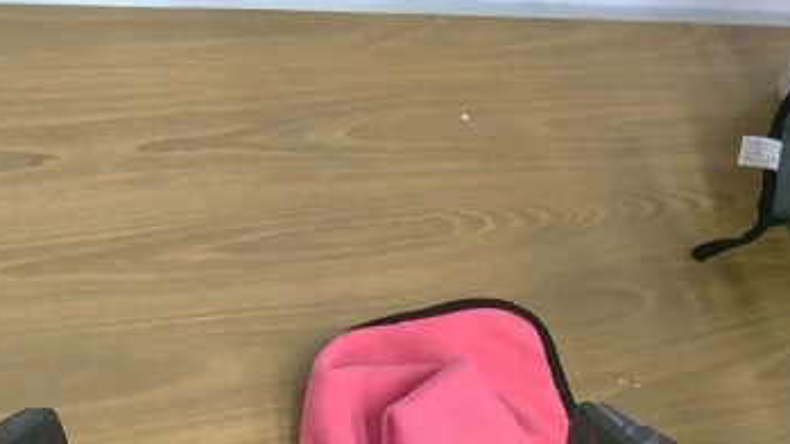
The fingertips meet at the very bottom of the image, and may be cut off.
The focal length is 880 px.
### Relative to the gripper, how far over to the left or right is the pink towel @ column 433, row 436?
5.7 centimetres right.

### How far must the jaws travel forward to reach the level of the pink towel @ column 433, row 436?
Around 14.2 centimetres.

